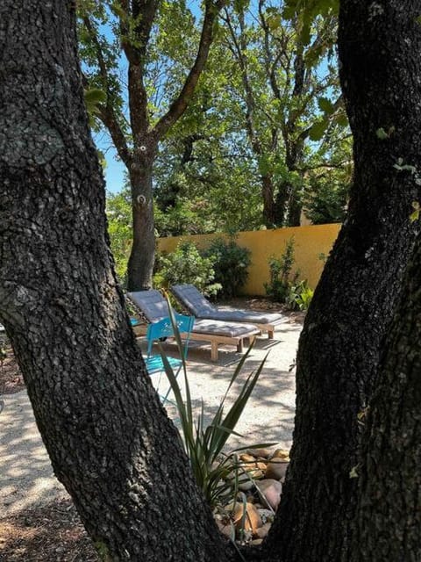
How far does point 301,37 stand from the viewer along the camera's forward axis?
90.3 inches

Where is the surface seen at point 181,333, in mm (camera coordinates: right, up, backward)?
(-381, -698, -6062)

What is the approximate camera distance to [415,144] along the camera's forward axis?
156 centimetres

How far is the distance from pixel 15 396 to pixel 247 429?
103 inches

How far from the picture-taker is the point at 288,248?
1167 cm

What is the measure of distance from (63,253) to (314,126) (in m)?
1.39

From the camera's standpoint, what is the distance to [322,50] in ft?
8.30

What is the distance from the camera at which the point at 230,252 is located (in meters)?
12.6

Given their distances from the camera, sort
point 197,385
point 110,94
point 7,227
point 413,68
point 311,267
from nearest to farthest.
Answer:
point 7,227 < point 413,68 < point 197,385 < point 110,94 < point 311,267

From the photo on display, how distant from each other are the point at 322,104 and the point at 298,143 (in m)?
11.3

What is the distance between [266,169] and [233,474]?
1008 cm

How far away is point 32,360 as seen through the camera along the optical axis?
119 centimetres

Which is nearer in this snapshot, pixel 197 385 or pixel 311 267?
pixel 197 385

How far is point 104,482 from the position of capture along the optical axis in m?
1.25

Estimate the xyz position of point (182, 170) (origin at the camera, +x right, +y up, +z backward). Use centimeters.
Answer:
(-115, 457, -1881)

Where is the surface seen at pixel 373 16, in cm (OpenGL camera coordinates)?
(56, 91, -156)

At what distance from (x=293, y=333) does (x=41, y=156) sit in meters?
7.09

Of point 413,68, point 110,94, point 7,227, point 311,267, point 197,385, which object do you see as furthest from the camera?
point 311,267

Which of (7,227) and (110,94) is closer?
(7,227)

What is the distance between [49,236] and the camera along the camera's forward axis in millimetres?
1171

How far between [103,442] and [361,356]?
888 millimetres

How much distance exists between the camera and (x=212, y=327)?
20.6 feet

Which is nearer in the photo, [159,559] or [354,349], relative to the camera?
[159,559]
